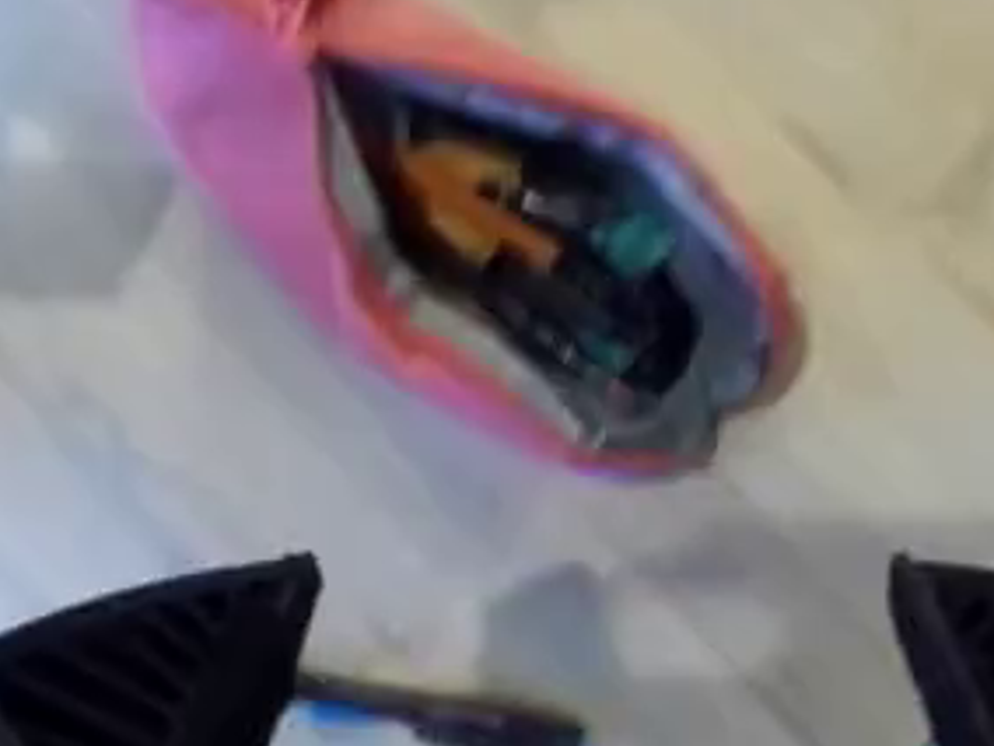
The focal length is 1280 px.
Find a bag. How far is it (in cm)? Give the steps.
Pixel: (488, 225)
Edges: (135, 22), (769, 395)
Span in the image = sqrt((769 - 135)**2 + (395 - 22)**2) = 736 px
Physical span ~ 21.8 cm
Depth = focal length * physical span / span in the image = 1280 * 21.8 / 736 = 37.9 cm
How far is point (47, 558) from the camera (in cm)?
43.2
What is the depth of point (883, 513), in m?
0.41
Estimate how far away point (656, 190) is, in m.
0.33
